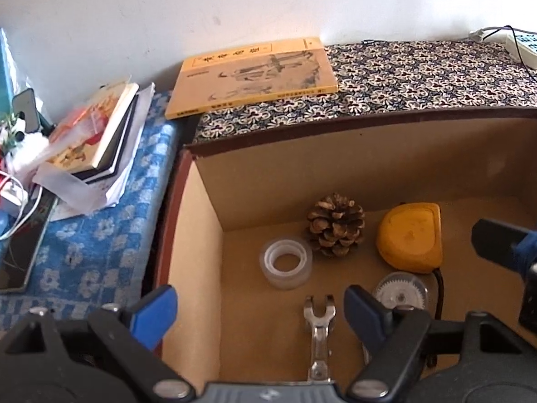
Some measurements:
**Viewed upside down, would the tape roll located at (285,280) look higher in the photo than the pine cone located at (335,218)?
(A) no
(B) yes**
B

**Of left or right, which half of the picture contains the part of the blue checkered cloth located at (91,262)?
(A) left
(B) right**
A

